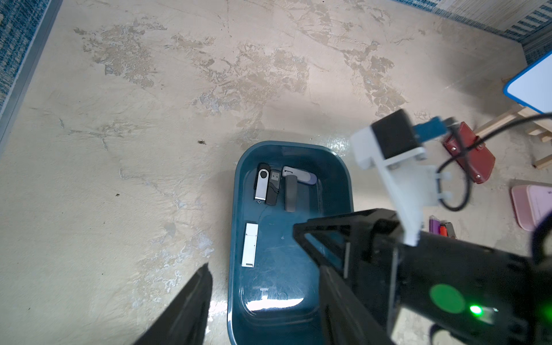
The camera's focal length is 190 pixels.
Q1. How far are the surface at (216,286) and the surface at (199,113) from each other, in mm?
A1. About 245 millimetres, straight-line.

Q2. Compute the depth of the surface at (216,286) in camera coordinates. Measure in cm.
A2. It's roughly 26.6 centimetres from the lens.

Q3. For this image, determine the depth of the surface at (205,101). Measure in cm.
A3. I'd estimate 32.1 centimetres.

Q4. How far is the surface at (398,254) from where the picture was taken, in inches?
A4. It's 5.2 inches away.

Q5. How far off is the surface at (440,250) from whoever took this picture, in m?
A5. I'd estimate 0.131 metres.

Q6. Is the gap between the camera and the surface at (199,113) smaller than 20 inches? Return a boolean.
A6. true

